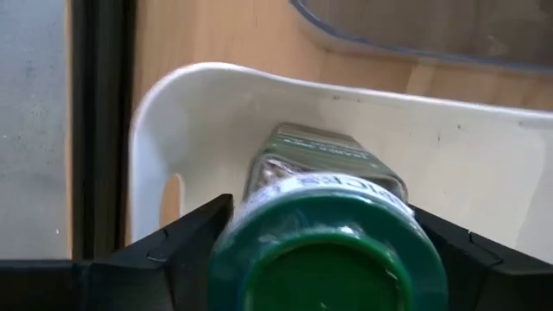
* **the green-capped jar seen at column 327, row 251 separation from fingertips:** 5.2 centimeters.
